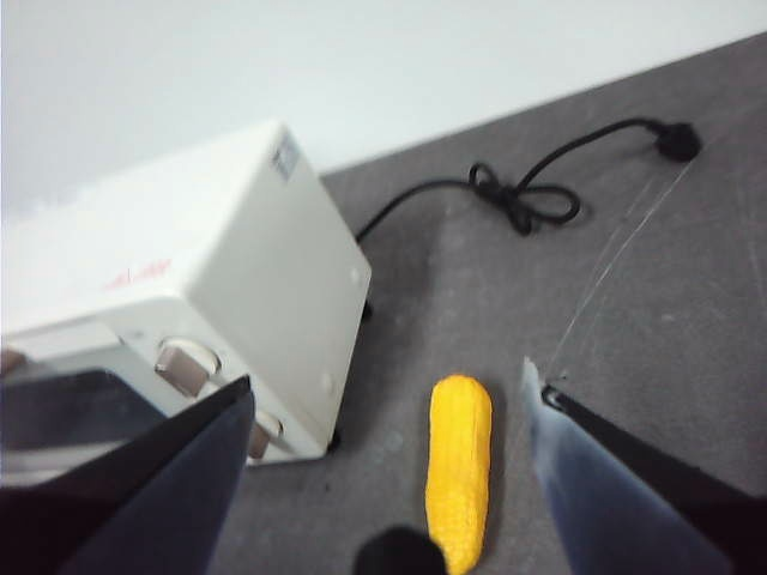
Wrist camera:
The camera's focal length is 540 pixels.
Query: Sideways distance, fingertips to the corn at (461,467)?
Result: 43 mm right
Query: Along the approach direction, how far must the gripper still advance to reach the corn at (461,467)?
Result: 158 mm
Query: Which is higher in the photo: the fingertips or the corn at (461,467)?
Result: the fingertips
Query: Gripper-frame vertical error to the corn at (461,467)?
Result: 156 mm down
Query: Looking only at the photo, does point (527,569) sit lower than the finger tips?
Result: yes
